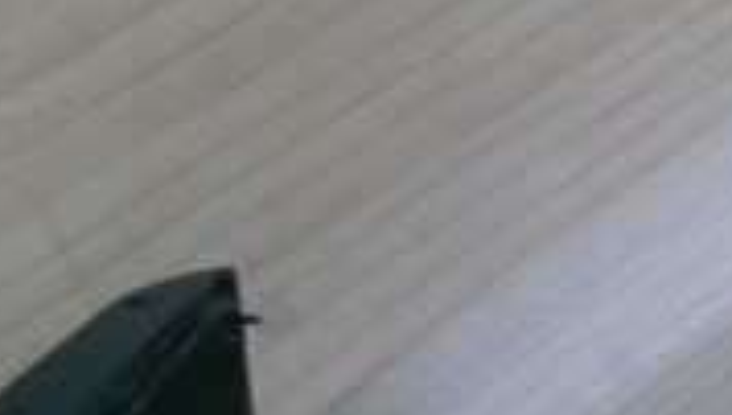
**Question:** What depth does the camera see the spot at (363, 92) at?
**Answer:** It's roughly 146 mm from the lens.

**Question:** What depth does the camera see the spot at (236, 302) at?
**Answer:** It's roughly 92 mm from the lens.

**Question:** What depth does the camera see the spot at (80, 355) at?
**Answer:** It's roughly 77 mm from the lens.

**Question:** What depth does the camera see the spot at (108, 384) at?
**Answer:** It's roughly 74 mm from the lens.

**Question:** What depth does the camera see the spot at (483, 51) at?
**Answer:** It's roughly 145 mm from the lens.

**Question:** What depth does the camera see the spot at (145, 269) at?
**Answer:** It's roughly 140 mm from the lens.

